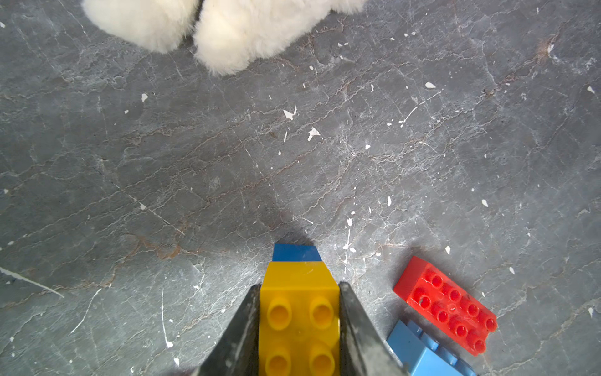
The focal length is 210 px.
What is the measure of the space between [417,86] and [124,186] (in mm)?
248

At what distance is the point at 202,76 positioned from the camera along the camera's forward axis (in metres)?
0.167

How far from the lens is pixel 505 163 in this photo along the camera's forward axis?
0.609ft

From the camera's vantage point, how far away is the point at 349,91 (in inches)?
6.98

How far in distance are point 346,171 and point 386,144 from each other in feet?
0.134

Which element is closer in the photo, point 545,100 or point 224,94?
point 224,94

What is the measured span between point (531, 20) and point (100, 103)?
384mm

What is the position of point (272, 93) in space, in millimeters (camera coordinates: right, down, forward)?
(-23, -65, 171)

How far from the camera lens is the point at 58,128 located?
0.509ft

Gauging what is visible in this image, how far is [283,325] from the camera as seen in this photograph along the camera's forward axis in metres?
0.075

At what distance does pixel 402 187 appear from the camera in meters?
0.175

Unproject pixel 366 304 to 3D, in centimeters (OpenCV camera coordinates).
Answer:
(5.2, 9.2, 16.5)

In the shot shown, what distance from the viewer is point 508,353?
0.173m

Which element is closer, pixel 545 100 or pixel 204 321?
pixel 204 321

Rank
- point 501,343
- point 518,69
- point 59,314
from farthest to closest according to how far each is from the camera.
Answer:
point 518,69 → point 501,343 → point 59,314

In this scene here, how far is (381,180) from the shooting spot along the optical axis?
0.174m

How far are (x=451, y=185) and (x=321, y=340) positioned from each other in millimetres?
167
